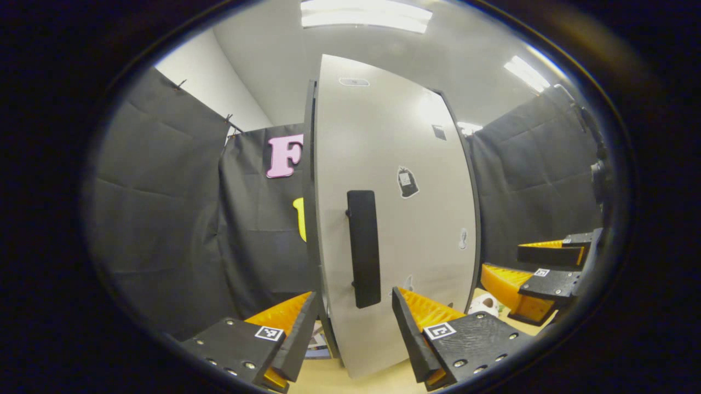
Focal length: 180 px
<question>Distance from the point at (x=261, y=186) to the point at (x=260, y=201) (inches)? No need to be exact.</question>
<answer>4</answer>
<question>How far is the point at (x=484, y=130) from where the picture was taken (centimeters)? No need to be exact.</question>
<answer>116</answer>
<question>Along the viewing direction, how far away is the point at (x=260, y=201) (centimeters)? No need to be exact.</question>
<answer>93</answer>
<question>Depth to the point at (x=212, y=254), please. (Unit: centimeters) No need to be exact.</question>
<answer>70</answer>
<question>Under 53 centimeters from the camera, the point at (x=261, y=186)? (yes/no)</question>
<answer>No.</answer>
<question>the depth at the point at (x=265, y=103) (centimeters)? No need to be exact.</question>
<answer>216</answer>
